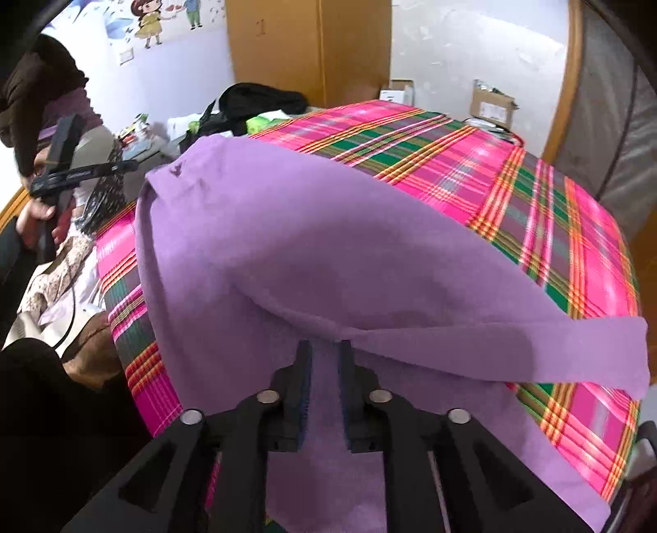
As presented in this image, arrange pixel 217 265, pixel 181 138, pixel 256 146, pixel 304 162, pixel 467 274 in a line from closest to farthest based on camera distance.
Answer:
1. pixel 467 274
2. pixel 217 265
3. pixel 304 162
4. pixel 256 146
5. pixel 181 138

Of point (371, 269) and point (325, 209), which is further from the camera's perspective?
point (325, 209)

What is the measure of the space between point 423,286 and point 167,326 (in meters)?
0.198

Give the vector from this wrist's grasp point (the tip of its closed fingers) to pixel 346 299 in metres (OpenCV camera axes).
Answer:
(0.012, -0.024, 0.049)

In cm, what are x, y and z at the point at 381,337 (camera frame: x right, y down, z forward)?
(3.3, 3.5, 15.4)

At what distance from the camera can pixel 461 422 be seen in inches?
2.36

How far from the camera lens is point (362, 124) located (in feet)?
1.401

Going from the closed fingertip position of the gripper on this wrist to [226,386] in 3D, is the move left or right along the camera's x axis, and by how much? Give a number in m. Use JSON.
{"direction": "left", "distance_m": 0.066}

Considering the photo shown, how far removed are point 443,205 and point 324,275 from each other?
170mm

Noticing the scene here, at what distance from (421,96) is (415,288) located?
1461 mm

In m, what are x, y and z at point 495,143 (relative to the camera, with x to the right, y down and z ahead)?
(0.367, -0.304, 0.405)

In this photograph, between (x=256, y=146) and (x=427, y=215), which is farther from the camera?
(x=256, y=146)

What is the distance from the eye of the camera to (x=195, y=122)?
2.574 feet

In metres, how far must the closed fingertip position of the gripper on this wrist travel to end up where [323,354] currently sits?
0.028

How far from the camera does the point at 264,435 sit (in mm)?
63

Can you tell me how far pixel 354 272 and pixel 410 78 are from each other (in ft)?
4.929

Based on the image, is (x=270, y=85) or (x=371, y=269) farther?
(x=270, y=85)

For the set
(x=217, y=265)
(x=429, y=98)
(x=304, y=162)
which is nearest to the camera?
(x=217, y=265)

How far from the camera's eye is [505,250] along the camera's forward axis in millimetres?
214

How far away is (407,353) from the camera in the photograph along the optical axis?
148mm

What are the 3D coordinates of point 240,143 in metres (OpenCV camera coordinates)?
(-0.133, -0.210, 0.327)

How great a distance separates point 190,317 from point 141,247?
0.421 feet

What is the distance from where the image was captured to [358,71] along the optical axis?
952 mm

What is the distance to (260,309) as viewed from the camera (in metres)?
0.177

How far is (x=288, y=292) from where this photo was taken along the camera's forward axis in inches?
7.21

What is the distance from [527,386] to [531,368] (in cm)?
1.8

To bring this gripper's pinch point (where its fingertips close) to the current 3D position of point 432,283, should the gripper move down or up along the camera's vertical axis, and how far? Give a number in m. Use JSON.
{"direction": "up", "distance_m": 0.036}
